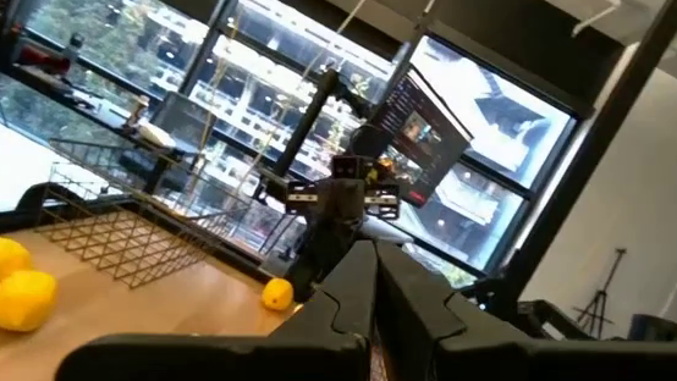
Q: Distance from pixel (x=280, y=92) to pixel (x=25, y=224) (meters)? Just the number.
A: 3.076
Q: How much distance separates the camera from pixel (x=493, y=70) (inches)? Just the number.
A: 135.7
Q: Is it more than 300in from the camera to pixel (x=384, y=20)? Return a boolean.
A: false
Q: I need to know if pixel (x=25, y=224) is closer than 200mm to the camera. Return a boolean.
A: false
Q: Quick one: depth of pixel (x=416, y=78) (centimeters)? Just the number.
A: 117.1
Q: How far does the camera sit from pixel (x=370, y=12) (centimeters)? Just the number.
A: 336.5
